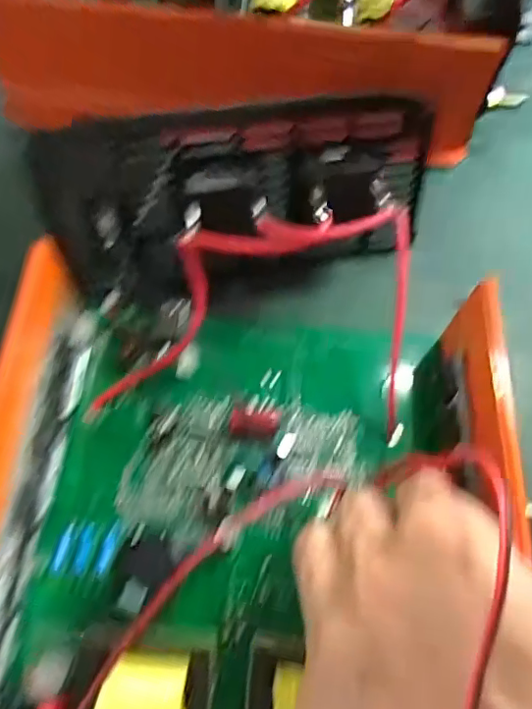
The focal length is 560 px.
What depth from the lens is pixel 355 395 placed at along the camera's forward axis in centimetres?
26.4

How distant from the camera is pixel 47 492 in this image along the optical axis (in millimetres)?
232

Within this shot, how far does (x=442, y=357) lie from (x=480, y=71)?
0.161m

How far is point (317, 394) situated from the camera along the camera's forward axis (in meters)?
0.263

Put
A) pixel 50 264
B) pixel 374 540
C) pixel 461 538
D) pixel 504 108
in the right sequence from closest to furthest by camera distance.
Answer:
pixel 461 538 < pixel 374 540 < pixel 50 264 < pixel 504 108

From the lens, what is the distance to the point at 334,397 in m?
0.263

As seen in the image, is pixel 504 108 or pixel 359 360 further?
pixel 504 108

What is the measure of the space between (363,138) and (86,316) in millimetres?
155

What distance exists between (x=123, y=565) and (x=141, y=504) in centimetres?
2.5

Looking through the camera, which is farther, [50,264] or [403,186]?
[403,186]

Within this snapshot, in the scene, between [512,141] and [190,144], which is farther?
[512,141]

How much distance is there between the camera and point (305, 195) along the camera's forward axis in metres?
0.266

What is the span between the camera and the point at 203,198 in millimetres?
237

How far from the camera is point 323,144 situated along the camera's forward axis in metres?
0.251

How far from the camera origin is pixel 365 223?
0.228m

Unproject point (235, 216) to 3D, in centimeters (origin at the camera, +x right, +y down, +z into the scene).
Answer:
(-1.3, -5.9, 23.4)

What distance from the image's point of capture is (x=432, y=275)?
16.70 inches

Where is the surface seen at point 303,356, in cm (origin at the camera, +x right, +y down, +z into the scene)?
(1.8, 0.1, 26.8)

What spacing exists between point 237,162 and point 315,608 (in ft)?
0.609

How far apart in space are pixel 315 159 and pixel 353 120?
0.079 ft

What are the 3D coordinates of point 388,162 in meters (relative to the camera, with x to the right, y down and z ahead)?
(0.059, -0.093, 0.265)

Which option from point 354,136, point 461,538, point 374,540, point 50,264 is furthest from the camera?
point 354,136

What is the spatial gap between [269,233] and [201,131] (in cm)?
5.7
